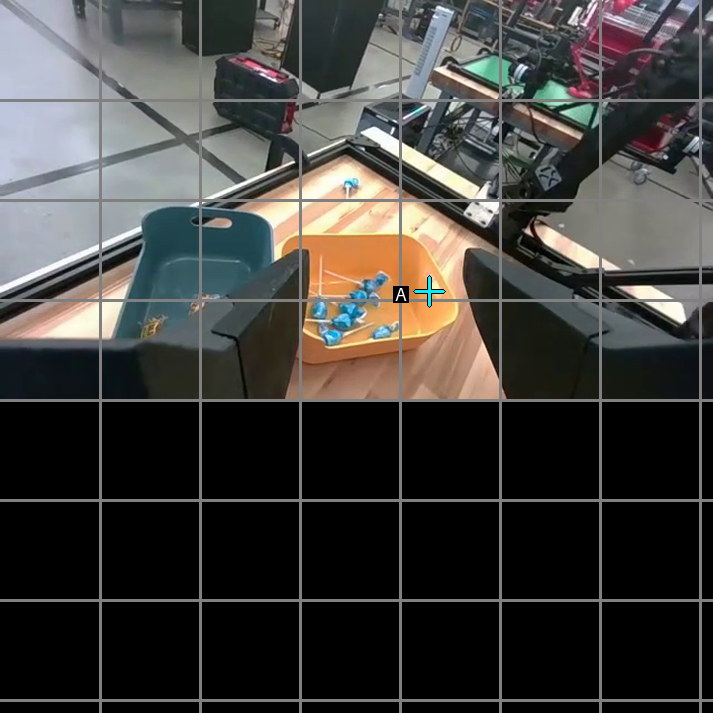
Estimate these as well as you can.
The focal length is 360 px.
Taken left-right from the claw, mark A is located 8 centimeters to the right.
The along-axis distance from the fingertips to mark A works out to 31 centimeters.
